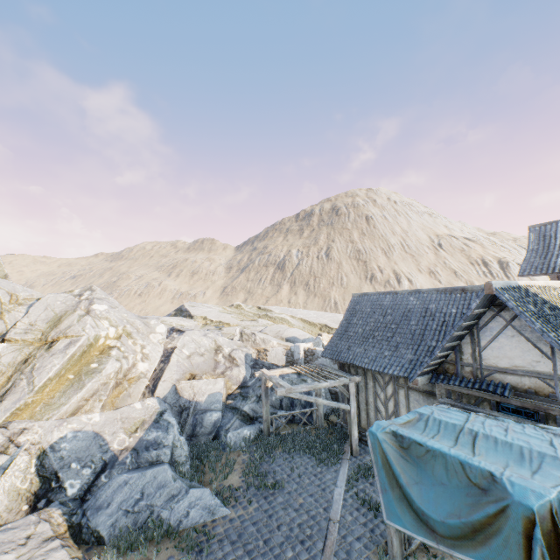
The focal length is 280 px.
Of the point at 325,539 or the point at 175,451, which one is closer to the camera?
the point at 325,539

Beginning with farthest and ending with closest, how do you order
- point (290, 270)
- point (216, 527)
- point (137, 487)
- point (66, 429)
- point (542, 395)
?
1. point (290, 270)
2. point (66, 429)
3. point (137, 487)
4. point (216, 527)
5. point (542, 395)

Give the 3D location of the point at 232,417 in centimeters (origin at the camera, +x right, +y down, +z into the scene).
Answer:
(-236, 681, 1384)

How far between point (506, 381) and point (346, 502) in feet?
19.1

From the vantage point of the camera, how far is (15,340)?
41.9 ft

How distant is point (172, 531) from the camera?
7.65 meters

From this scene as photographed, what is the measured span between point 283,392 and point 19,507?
28.2 ft

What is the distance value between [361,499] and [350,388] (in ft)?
11.6

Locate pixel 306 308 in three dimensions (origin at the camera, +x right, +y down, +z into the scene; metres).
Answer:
(6.07, 6.47, 63.66)

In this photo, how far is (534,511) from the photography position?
406 cm

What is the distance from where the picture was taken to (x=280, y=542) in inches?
285

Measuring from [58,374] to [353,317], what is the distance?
13.4 m

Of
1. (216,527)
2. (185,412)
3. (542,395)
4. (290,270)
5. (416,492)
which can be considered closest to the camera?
(416,492)

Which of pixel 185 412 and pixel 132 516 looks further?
pixel 185 412

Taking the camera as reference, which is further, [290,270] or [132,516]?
[290,270]

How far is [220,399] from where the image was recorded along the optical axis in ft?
47.5

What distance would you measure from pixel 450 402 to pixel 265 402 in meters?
7.53

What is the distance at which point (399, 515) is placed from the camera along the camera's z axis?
5930mm

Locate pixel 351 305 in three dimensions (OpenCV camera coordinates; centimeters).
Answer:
(379, 137, 1489)

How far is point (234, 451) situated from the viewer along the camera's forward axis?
38.6 feet

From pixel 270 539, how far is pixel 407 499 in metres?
3.96

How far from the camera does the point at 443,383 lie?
346 inches

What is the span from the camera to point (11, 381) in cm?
1130
